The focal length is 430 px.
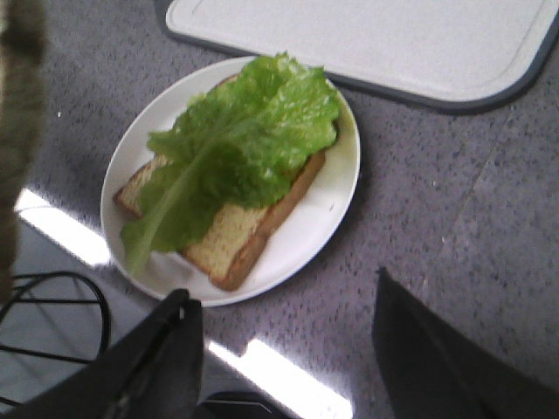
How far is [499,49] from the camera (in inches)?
10.39

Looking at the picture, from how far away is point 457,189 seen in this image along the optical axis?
0.798 ft

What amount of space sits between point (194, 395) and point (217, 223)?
0.521 ft

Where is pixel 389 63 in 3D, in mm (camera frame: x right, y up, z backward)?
(75, 91, -287)

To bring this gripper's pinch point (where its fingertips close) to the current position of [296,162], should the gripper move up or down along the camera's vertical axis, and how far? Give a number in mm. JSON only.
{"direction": "up", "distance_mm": 51}

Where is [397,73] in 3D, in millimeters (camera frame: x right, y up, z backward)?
(79, 82, -282)

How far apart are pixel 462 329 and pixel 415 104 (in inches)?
5.36

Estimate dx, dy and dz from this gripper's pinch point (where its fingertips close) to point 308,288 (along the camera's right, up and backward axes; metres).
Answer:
(0.015, -0.019, -0.131)

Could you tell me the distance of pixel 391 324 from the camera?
9.9cm

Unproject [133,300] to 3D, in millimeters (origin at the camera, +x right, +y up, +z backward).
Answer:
(-94, -67, -285)

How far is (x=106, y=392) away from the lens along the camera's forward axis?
0.07 meters

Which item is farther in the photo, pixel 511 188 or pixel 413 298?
pixel 511 188

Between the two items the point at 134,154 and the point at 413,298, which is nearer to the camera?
the point at 413,298

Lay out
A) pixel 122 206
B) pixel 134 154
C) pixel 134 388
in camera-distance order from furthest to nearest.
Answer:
1. pixel 134 154
2. pixel 122 206
3. pixel 134 388

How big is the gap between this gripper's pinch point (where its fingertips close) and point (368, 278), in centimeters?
13.2

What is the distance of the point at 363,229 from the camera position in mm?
251

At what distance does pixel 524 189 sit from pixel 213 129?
17.6cm

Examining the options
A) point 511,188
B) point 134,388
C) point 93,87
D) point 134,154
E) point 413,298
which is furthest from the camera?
point 93,87

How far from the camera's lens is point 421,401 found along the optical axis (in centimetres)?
8.3

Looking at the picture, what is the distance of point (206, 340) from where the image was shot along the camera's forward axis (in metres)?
0.26

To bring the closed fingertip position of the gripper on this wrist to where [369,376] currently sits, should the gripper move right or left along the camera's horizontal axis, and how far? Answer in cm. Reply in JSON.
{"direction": "right", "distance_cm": 4.4}

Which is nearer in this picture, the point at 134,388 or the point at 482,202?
the point at 134,388

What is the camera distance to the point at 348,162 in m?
0.26

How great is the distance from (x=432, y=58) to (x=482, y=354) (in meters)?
0.24

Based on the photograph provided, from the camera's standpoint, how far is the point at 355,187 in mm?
241

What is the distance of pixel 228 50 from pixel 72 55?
0.18 m
